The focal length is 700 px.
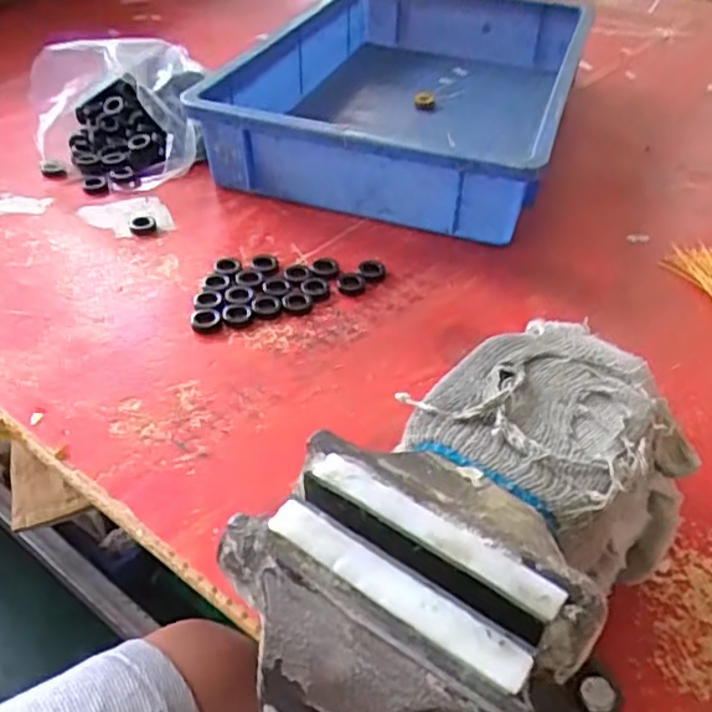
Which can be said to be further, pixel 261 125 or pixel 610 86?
pixel 610 86

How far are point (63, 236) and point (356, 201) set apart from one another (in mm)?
234

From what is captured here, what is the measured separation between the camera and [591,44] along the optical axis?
88.8 centimetres

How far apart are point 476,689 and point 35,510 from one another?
99.1 cm

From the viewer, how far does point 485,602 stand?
0.187 m

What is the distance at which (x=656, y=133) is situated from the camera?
725 mm

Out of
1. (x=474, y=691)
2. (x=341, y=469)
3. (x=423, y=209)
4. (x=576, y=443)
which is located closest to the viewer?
(x=474, y=691)

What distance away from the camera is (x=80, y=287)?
0.512 meters

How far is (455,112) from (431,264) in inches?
12.45

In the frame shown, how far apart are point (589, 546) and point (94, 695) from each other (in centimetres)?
33.0

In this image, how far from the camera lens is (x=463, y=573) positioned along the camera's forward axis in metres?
0.193

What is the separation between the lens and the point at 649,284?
0.530 m

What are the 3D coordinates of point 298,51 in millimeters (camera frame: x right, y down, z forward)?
(-57, -301, 703)

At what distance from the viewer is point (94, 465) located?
385mm

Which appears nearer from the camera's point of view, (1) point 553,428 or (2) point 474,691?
(2) point 474,691

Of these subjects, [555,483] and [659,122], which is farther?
[659,122]

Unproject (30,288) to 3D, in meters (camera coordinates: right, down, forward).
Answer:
(-0.233, -0.048, 0.515)

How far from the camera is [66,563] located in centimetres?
103.5

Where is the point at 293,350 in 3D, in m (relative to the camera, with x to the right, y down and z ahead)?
(-0.040, -0.004, 0.458)

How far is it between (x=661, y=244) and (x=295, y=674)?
0.499 metres

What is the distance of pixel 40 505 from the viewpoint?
1030mm

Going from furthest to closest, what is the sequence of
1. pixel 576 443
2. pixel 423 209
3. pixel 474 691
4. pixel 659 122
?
1. pixel 659 122
2. pixel 423 209
3. pixel 576 443
4. pixel 474 691

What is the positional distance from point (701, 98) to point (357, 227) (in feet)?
1.706
